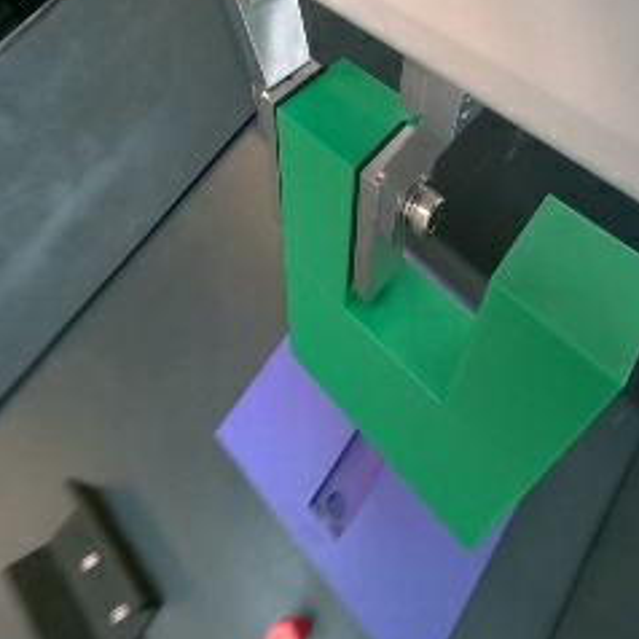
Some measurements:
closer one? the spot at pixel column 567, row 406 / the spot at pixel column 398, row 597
The spot at pixel column 567, row 406
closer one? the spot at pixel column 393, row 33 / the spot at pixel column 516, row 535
The spot at pixel column 393, row 33
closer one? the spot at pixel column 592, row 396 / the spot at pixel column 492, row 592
The spot at pixel column 592, row 396
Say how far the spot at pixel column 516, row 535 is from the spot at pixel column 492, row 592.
45 millimetres
